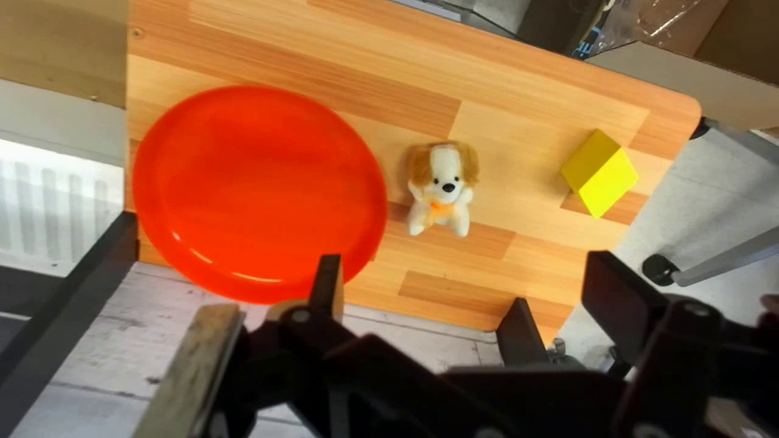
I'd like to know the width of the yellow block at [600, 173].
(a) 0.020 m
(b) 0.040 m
b
